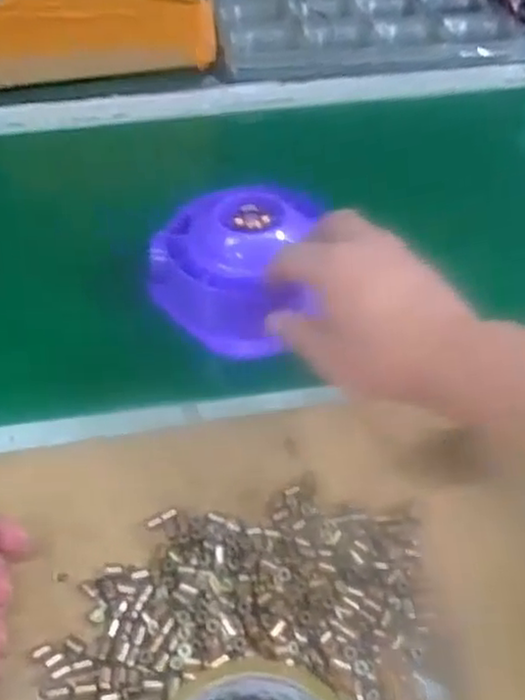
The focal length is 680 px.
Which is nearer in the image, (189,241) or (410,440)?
(410,440)

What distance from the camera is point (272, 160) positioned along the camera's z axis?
90.1cm

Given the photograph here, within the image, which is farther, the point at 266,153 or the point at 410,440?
the point at 266,153

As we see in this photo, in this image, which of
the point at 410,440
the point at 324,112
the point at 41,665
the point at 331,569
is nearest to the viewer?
the point at 41,665

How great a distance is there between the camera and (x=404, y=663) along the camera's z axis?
325 millimetres

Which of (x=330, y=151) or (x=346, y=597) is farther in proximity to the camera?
(x=330, y=151)

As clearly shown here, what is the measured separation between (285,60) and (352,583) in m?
0.634

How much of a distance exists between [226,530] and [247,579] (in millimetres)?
30

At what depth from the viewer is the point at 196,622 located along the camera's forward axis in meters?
0.332

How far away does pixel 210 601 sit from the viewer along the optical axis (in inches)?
13.32

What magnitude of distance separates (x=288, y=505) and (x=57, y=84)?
61.3 cm

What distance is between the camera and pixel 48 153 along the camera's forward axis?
2.829 feet

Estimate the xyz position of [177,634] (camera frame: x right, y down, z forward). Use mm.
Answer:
(-42, 140, 328)

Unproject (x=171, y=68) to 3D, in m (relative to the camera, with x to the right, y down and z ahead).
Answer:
(-0.107, -0.329, 0.792)

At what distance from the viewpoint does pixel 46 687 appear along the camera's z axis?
309mm

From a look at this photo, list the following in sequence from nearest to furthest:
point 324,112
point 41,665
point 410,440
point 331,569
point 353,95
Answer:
point 41,665 → point 331,569 → point 410,440 → point 353,95 → point 324,112

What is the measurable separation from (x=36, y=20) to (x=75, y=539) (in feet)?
1.935

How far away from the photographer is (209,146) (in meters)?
0.906

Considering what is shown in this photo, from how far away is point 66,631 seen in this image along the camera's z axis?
1.082 ft

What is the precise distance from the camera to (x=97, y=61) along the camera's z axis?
763 mm

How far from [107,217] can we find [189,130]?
16.1 centimetres

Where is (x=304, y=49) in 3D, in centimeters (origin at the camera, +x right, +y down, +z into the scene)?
(4.7, -34.9, 80.0)

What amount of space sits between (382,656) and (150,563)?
0.407ft
